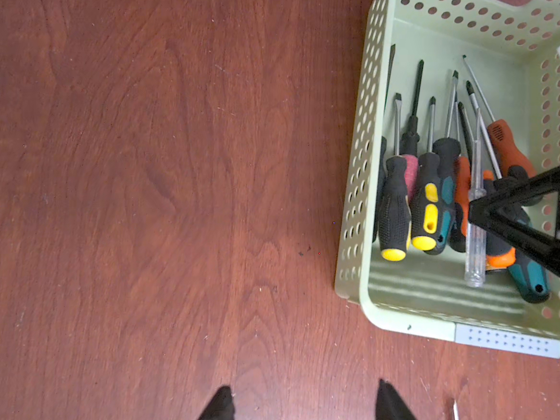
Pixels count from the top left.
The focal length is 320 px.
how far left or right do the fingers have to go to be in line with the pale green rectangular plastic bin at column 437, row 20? right: 133 millimetres
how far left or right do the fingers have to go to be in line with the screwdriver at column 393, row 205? right: 65 millimetres
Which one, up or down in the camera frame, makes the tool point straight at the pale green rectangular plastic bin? up
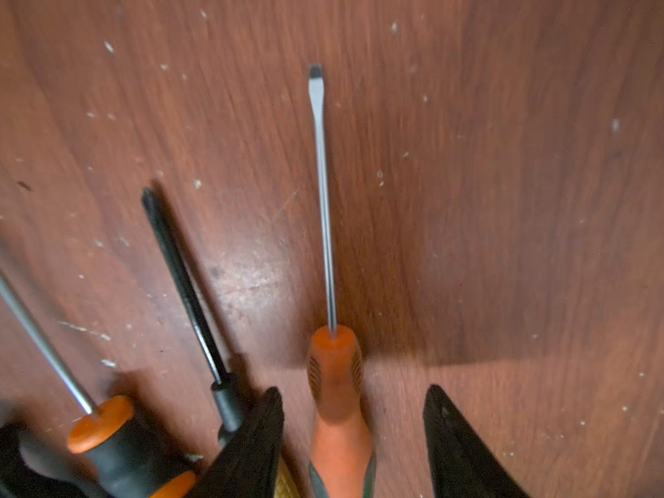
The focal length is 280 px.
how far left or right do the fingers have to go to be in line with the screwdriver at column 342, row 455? left: 6 millimetres
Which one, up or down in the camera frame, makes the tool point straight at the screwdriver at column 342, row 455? down
